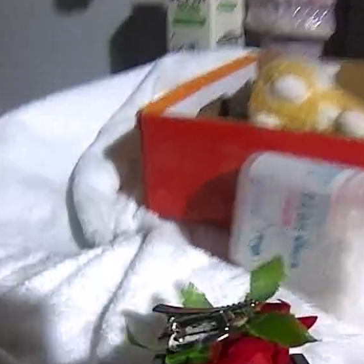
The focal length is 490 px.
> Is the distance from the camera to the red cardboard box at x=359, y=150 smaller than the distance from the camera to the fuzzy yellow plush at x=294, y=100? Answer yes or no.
Yes
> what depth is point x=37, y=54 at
104.2 centimeters
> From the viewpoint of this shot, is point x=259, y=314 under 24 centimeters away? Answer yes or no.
Yes
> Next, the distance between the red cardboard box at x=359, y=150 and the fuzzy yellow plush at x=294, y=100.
9.6 centimeters
